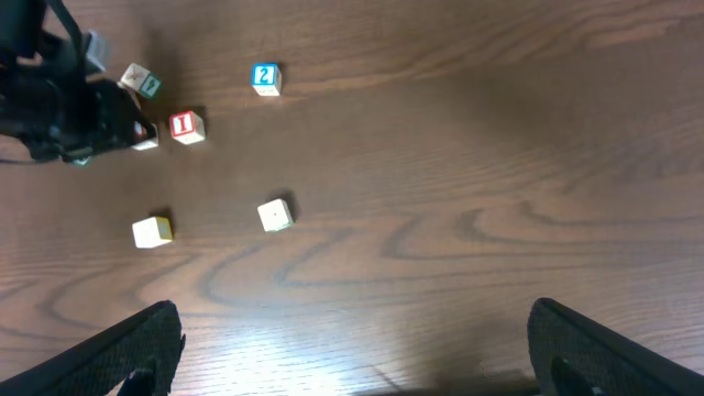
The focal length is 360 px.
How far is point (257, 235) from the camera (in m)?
0.449
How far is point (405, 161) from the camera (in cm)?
44.9
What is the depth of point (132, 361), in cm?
7.7
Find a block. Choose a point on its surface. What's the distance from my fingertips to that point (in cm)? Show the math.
Where the fingertips would meet: at (347, 327), depth ≈ 9.5 cm
Block: at (265, 72), depth ≈ 45.0 cm
Forward = object depth − fingertip depth = 45.0 − 9.5 = 35.5 cm
Right of the fingertips ≈ -10.4 cm
Down from the fingertips ≈ -19.2 cm
Total distance = √(forward² + right² + down²) = √(35.5² + (-10.4)² + (-19.2)²) = 41.7 cm
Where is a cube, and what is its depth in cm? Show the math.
Position in the image: (187, 122)
Edges: (171, 131), (203, 124)
Apparent span = √((203 − 171)² + (131 − 124)²) = 33 px
Actual span ≈ 4.0 cm
Depth = focal length × actual span / apparent span = 360 × 4.0 / 33 = 43.6 cm
